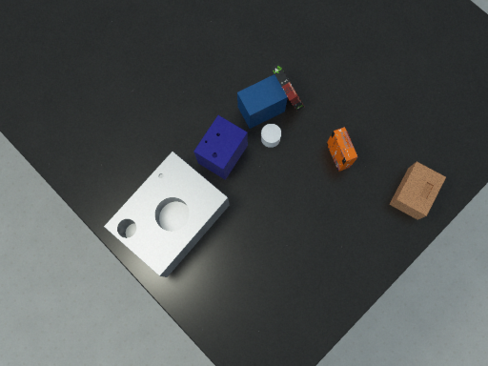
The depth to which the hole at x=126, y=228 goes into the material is 5 cm.
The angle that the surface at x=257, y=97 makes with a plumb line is 90 deg.
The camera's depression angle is 78 deg.
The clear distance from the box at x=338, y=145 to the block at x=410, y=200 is 8 cm.
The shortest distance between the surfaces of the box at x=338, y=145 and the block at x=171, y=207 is 18 cm.
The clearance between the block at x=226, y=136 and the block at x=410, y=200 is 25 cm.
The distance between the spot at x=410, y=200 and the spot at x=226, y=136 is 30 cm.
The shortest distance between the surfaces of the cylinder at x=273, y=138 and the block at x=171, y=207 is 11 cm.
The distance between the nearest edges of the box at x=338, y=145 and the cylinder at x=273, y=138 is 8 cm.
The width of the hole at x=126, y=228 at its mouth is 3 cm.
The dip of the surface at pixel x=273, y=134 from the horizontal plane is 1 deg.
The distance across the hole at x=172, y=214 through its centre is 5 cm.
